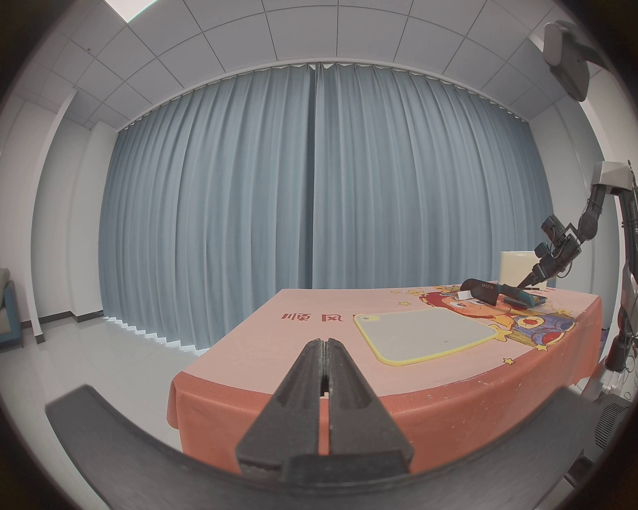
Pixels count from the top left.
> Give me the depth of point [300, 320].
Estimated at 36.8 cm.
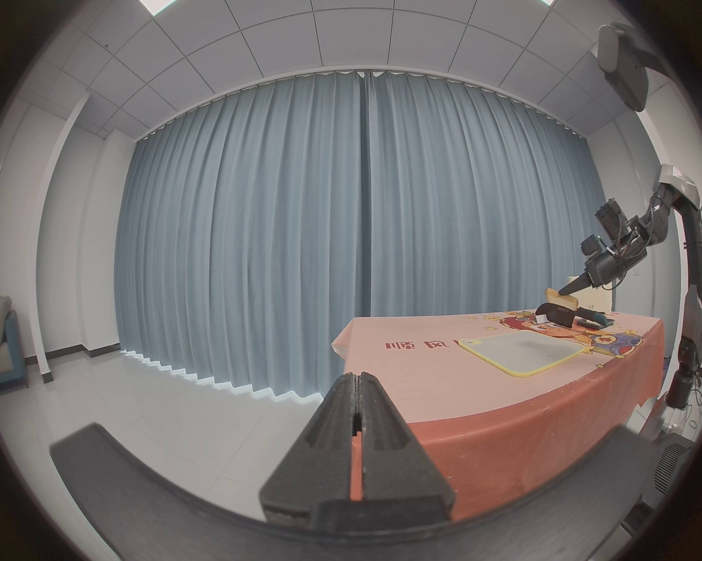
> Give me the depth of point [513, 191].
Estimated at 114.0 cm.
